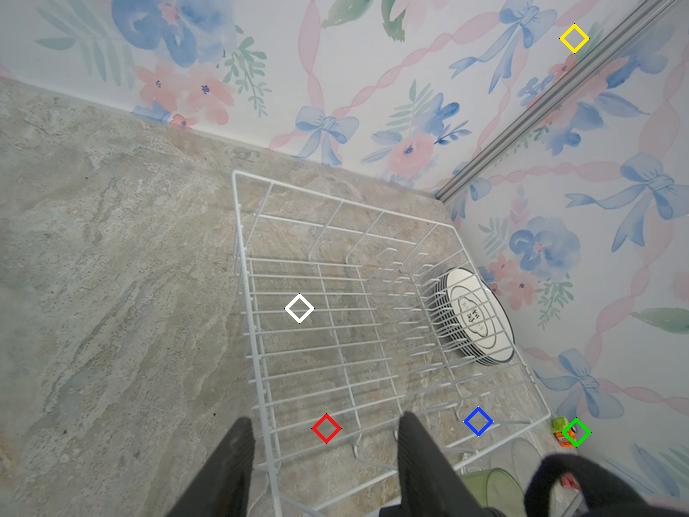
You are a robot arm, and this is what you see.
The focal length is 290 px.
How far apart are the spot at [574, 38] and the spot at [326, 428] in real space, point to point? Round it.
0.88 metres.

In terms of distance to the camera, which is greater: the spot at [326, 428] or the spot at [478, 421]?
The spot at [478, 421].

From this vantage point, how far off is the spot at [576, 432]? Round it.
0.71 metres.

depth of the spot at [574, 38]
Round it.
0.67 metres.

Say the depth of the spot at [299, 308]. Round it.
0.42 metres.

